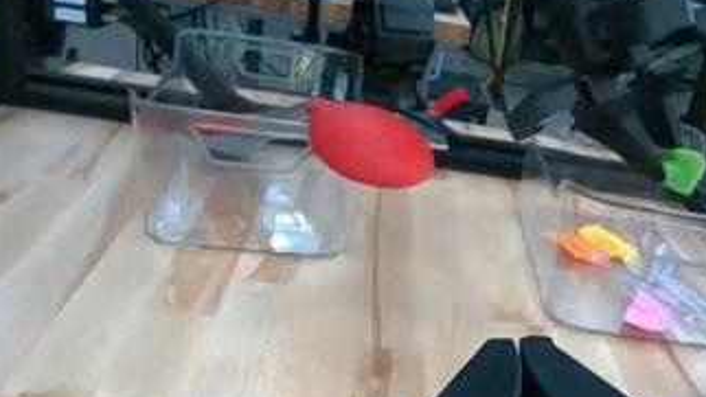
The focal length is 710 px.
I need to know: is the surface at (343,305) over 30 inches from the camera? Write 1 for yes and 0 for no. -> 0
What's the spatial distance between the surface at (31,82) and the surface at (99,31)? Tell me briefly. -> It comes to 3.2 inches.
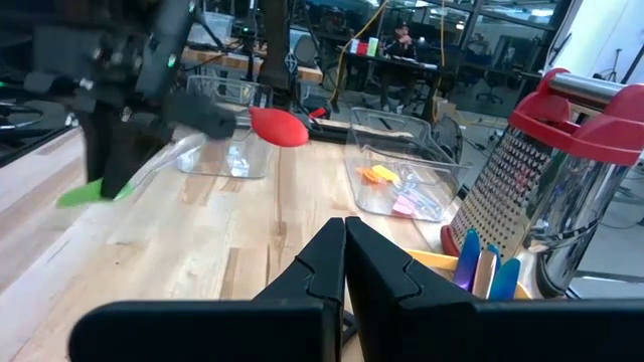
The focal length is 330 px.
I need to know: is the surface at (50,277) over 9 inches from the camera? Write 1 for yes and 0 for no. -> 1
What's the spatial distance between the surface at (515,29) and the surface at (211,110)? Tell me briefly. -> It comes to 151.1 inches.
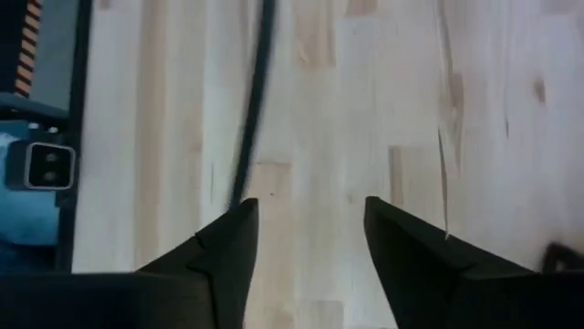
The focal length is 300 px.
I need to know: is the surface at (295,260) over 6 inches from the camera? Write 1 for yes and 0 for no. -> 1
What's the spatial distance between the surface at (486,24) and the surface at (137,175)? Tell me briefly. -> It comes to 14.3 inches.
